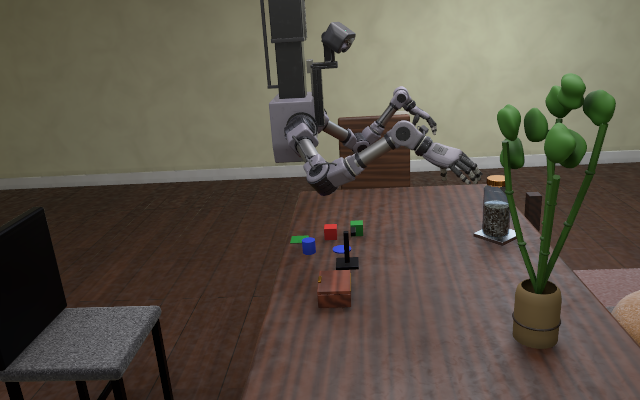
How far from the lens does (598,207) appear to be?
430.3 cm

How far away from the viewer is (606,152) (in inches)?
213.51

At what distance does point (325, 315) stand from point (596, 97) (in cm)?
91.2

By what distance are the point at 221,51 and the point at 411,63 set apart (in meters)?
1.912

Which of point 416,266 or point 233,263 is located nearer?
point 416,266

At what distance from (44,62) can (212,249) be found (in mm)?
3107

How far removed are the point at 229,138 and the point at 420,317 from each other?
441.2 cm

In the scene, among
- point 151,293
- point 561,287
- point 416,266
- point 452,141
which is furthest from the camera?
point 452,141

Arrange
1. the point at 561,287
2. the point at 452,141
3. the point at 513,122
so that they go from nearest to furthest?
1. the point at 513,122
2. the point at 561,287
3. the point at 452,141

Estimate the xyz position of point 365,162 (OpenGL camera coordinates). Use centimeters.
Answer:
(14.5, 11.9, -168.8)

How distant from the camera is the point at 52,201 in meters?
5.362

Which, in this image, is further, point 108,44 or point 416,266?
point 108,44

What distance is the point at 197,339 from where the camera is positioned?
2.835 m

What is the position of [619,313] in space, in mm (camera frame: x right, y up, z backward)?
(1336, -506, -2365)

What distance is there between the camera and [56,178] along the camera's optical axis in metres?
5.823

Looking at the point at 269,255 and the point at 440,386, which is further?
the point at 269,255

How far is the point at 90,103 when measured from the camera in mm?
5592

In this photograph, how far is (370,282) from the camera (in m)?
1.744

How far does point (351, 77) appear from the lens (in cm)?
536.8

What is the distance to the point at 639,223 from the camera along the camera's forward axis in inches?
155.37

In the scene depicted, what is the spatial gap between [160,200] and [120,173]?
0.914m

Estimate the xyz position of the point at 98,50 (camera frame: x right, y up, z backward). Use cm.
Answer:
(-225.9, 152.5, -540.9)

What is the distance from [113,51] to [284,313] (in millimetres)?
4687
